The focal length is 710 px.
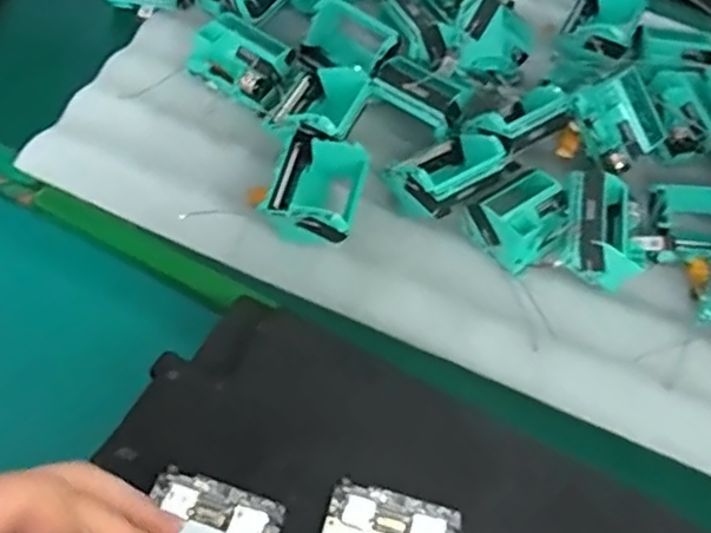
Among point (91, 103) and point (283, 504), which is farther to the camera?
point (91, 103)

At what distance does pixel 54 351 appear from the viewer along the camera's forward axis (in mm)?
539

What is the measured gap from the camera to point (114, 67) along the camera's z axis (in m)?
0.536

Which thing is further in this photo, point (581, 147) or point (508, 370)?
point (581, 147)

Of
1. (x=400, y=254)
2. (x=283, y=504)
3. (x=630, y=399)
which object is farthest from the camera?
(x=400, y=254)

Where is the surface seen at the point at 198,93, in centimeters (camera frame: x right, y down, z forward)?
(-11.7, -12.9, 53.1)

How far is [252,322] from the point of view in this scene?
418 millimetres

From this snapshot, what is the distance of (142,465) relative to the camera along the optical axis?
1.197 feet

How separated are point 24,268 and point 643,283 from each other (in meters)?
0.446

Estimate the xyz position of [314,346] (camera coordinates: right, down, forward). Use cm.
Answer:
(-2.4, 4.7, 41.7)

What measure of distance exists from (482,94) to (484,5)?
0.066 m

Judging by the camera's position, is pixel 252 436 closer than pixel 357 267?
Yes

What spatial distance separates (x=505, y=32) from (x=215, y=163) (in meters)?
0.232

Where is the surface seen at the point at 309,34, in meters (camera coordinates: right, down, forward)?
(-0.035, -0.176, 0.540)

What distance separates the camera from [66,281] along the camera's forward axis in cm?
52.2

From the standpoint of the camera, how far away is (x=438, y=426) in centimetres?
41.1

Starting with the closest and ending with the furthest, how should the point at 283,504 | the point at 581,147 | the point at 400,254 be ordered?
1. the point at 283,504
2. the point at 400,254
3. the point at 581,147

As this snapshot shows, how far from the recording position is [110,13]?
572 mm

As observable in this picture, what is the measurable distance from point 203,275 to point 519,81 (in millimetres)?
287

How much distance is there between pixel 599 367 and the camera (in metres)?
0.458

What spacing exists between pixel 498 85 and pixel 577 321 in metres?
0.199

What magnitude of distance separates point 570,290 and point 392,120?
18.6 cm

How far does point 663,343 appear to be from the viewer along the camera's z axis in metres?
0.472
